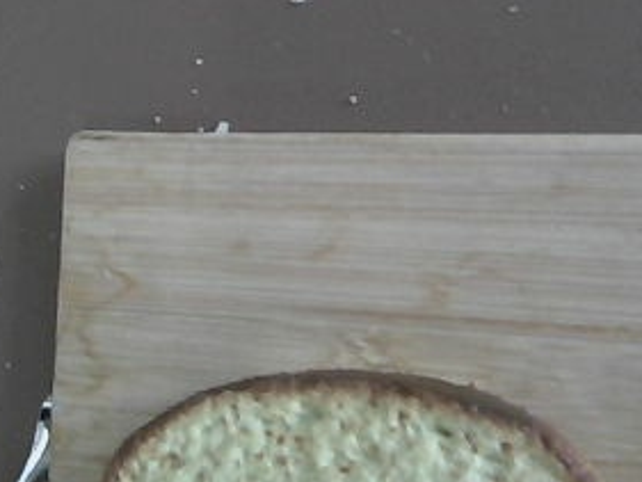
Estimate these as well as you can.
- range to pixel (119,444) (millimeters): 241
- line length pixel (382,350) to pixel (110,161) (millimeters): 76
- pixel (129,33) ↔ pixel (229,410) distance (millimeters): 103
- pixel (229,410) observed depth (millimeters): 212
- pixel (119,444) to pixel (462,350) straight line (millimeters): 81
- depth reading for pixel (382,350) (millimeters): 222
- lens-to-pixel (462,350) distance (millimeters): 217
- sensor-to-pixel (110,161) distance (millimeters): 242
